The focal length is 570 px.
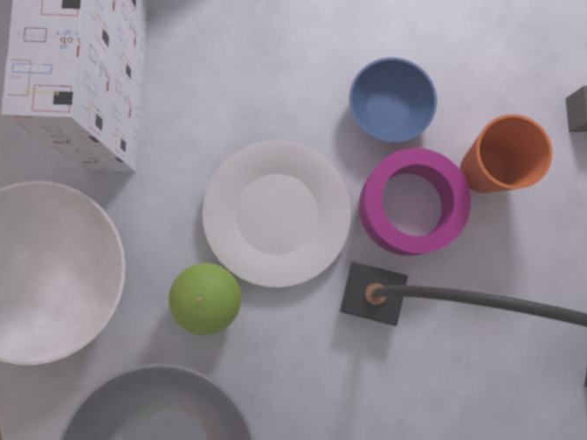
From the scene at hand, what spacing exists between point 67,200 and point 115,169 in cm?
6.1

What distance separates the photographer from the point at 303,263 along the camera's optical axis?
0.622 meters

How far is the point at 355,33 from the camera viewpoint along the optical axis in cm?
66.9

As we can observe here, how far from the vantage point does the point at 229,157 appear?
63.0 centimetres

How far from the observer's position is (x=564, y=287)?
2.089ft

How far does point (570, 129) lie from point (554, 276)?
0.554ft

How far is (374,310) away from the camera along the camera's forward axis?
60.2cm

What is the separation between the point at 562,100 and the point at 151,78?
47.5cm

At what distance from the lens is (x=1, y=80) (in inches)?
25.66

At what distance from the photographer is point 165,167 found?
0.643 m

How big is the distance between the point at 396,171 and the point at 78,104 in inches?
12.75

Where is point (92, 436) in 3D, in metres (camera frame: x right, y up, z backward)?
(-0.202, -0.217, -0.574)

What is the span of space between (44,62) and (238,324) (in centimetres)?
32.5

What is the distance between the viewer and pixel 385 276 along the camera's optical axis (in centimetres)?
60.7

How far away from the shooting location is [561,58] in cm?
67.1

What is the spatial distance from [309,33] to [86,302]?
39.5 cm

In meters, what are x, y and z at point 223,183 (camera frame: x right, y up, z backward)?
(-0.078, 0.040, -0.630)

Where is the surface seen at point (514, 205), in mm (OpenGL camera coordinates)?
(250, 16, -647)
